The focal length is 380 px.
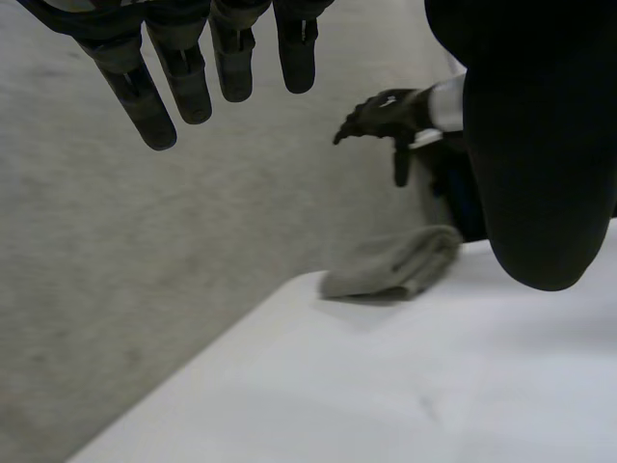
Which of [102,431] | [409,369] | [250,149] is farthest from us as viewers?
[250,149]

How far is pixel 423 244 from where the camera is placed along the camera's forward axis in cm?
59.4

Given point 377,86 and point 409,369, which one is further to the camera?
point 377,86

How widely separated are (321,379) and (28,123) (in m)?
0.597

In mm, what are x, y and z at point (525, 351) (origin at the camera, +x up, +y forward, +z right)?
(-116, 373, 215)

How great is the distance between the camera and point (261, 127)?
1001 mm

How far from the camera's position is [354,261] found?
64.4 centimetres

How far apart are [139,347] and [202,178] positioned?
0.368 meters

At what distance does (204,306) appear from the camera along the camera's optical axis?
2.534 feet

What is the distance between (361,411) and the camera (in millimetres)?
387

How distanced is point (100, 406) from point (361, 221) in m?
0.909

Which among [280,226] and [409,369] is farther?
[280,226]

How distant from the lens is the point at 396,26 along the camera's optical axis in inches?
72.60

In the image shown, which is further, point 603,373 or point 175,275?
point 175,275

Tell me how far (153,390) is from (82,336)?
6.15 inches

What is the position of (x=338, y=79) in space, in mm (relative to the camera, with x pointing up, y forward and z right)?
(552, 1343, 104)

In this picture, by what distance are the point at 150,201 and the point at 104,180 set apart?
8.9 cm

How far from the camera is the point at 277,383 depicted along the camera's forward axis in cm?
50.8

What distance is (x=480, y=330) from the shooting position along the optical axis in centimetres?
43.4

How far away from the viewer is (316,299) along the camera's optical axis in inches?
29.18

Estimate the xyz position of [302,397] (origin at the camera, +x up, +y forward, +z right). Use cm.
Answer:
(-19.6, 45.2, -0.9)

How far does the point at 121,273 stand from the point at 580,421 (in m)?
0.658

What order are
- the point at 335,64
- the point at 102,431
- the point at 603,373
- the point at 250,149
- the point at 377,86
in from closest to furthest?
the point at 603,373 → the point at 102,431 → the point at 250,149 → the point at 335,64 → the point at 377,86
